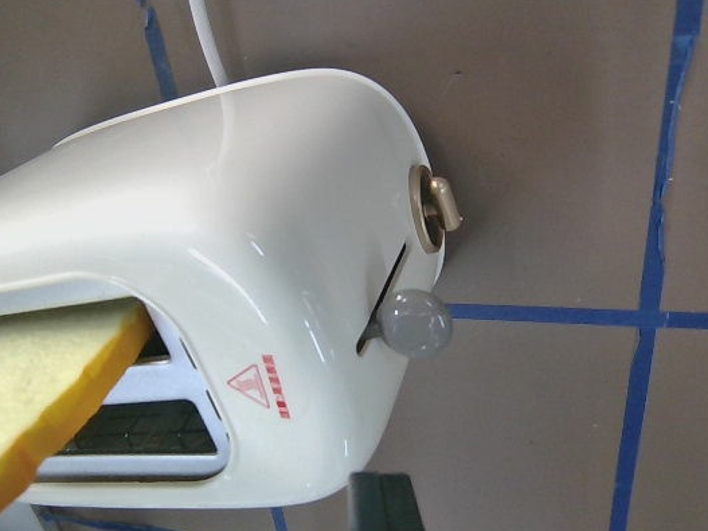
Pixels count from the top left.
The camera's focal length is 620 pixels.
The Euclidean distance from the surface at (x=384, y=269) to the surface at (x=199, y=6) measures 17 centimeters.
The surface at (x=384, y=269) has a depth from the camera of 22 centimeters.
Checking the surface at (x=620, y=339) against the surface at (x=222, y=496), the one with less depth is the surface at (x=222, y=496).
